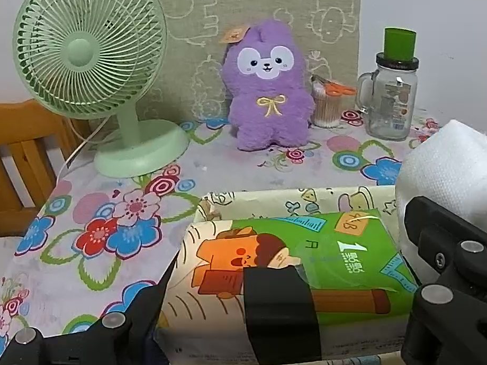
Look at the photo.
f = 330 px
From this photo, how wide is the purple plush toy? Answer in a sentence.
Width-wise, the purple plush toy comes in at 11.9cm.
Please estimate how far the purple plush toy at pixel (264, 65) lies from the white cloth at pixel (467, 173). Answer in a sentence.
In the real scene, the purple plush toy at pixel (264, 65) and the white cloth at pixel (467, 173) are separated by 42.7cm, point to point.
Give the depth of the purple plush toy relative to the camera. Answer in a sentence.
From where the picture was taken, the purple plush toy is about 48.7cm away.
